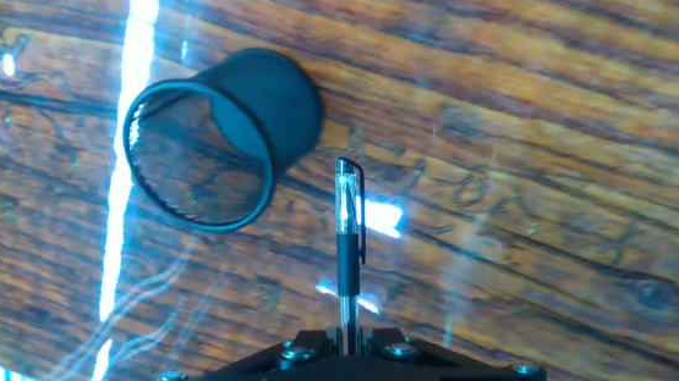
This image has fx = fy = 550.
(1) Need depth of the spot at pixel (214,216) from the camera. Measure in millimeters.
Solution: 440
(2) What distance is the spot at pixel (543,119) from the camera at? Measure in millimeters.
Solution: 335
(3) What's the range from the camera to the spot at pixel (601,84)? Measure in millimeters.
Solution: 318
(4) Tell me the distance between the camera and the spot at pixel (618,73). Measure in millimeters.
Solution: 313
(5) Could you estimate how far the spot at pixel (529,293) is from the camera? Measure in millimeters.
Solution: 391
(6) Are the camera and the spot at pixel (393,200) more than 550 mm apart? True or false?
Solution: false
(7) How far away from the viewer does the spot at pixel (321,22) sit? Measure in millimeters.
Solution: 349
